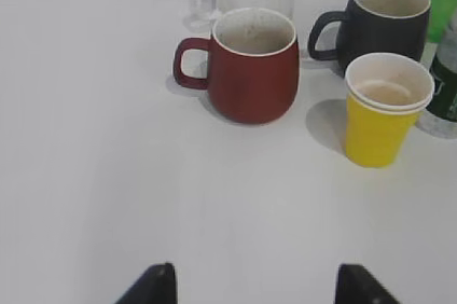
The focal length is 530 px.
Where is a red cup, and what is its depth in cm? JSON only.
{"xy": [253, 71], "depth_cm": 46.5}
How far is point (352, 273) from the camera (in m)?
0.111
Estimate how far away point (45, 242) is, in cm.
41.0
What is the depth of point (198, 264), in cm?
39.9
